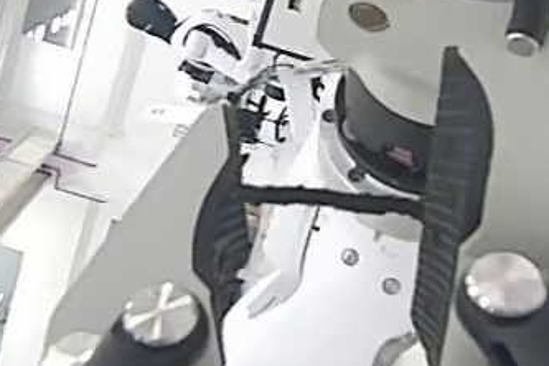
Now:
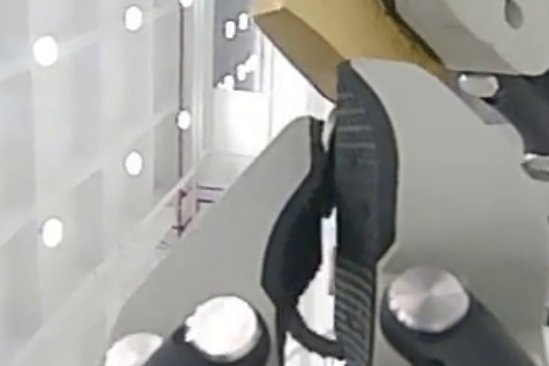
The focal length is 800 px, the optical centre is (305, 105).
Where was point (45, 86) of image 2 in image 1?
out of view
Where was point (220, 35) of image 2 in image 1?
out of view
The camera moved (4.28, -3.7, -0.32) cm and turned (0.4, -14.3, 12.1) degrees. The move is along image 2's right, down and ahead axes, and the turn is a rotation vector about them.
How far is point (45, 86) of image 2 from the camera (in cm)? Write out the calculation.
Same point in image 1: out of view, so can't triangulate
Estimated depth ≈ 544.0 cm
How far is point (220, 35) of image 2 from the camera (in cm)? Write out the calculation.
Same point in image 1: out of view, so can't triangulate
Estimated depth ≈ 678.7 cm
